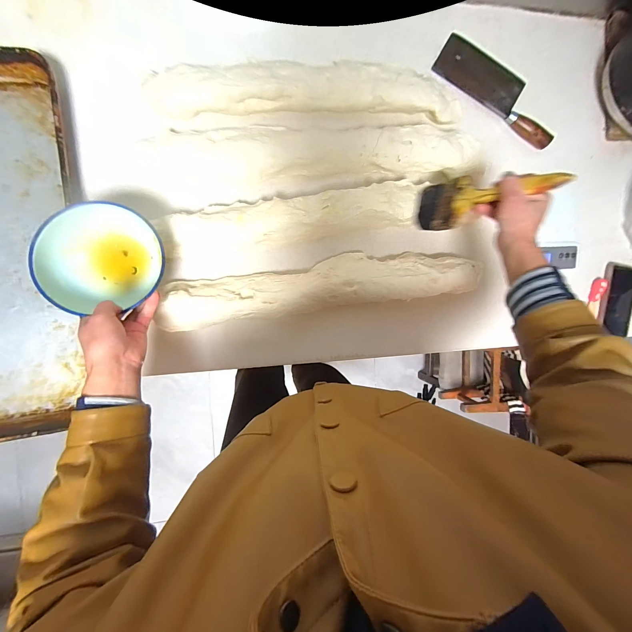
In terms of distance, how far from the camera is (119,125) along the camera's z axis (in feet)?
1.63

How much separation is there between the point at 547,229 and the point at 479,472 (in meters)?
0.67

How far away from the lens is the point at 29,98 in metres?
0.47

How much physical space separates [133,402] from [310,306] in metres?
0.30

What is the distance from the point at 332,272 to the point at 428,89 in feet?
1.31

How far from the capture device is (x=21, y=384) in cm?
48.4

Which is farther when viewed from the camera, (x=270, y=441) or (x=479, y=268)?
(x=479, y=268)

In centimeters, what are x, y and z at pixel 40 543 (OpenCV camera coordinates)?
(-26.0, 21.5, 26.5)

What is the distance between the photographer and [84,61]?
486 millimetres

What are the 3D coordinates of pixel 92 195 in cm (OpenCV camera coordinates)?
(-39.0, -21.1, 48.9)

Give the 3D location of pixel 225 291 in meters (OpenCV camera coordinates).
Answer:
(-0.160, -0.043, 0.494)

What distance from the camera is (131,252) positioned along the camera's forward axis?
44.0cm

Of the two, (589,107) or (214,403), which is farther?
(214,403)

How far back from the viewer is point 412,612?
10.9 centimetres

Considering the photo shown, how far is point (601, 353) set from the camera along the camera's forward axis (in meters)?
0.30

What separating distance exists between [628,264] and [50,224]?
1.16 metres

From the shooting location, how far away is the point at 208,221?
47.9 centimetres

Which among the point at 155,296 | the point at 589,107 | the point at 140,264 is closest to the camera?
the point at 155,296

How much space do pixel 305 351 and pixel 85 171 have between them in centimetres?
50.5

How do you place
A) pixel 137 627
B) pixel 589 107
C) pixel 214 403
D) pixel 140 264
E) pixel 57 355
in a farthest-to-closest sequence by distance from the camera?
pixel 214 403 > pixel 589 107 > pixel 57 355 > pixel 140 264 > pixel 137 627

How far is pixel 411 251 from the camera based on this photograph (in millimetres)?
589

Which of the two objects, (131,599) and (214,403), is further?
(214,403)

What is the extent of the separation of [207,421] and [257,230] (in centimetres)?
115.0
